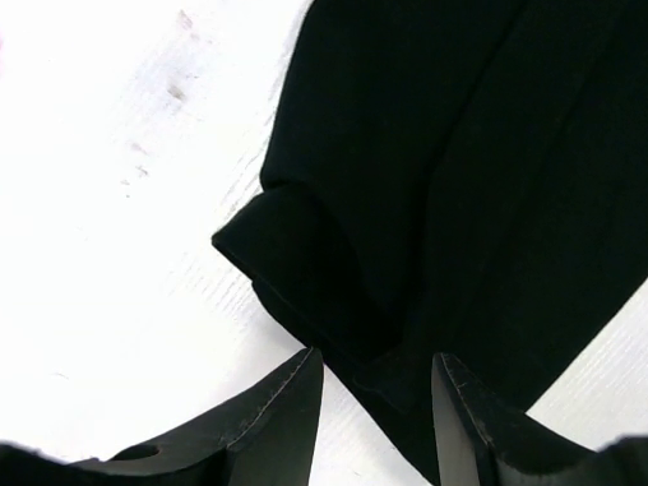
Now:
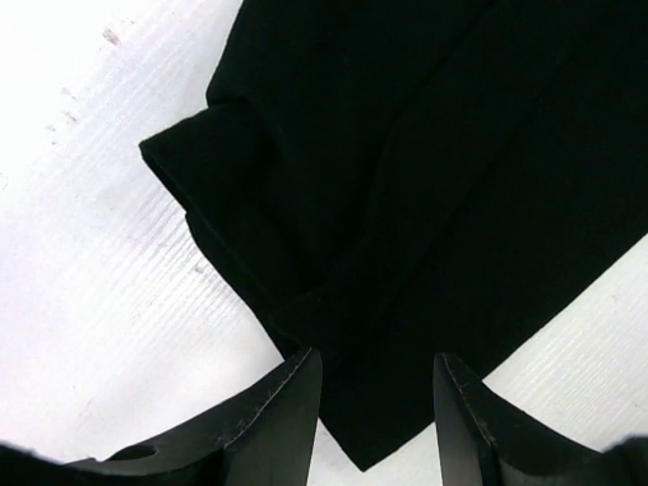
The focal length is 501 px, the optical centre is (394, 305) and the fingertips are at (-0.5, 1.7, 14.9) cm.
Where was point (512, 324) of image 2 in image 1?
[566, 337]
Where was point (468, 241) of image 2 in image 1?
[520, 266]
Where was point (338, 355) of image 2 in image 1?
[412, 398]
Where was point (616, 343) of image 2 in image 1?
out of view
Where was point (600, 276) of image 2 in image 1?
[646, 283]
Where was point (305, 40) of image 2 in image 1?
[350, 113]
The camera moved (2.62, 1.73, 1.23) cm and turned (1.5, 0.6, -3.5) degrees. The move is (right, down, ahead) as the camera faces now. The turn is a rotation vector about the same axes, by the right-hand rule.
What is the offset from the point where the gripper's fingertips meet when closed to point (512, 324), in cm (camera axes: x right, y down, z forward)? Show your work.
In image 1: (566, 337)
Lens distortion: small
With the camera's turn undone = (566, 337) rotated by (-1.5, -0.6, 3.5) degrees = (558, 360)
Disparity in x = 558 - 512 = 46 px
Pixels from centre = 558 - 394 = 164 px
Depth = (focal length * move right - pixels from centre * move ahead) / disparity = (501 * 2.62 - 164 * 1.23) / 46 = (1312.62 - 201.72) / 46 = 1110.9 / 46 = 24.2 cm
Right of the camera = (x - centre x) * depth / focal length = (512 - 394) * 24.2 / 501 = 5.7 cm
Down from the camera = (y - centre y) * depth / focal length = (324 - 305) * 24.2 / 501 = 0.9 cm
From the fingertips = (right, down, depth) - fingertips = (5.7, 0.9, 24.2) - (-0.5, 1.7, 14.9) = (6.2, -0.8, 9.3) cm
Would the fingertips close on that exact spot? no
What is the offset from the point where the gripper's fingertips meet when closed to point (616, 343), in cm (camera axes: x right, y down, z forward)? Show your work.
In image 1: out of view, so can't triangulate
Depth by eye ≈ 25.4 cm
Right of the camera = (x - centre x) * depth / focal length = (616 - 394) * 25.4 / 501 = 11.3 cm
Down from the camera = (y - centre y) * depth / focal length = (343 - 305) * 25.4 / 501 = 1.9 cm
From the fingertips = (right, down, depth) - fingertips = (11.3, 1.9, 25.4) - (-0.5, 1.7, 14.9) = (11.8, 0.2, 10.5) cm
Would the fingertips close on that exact spot? no
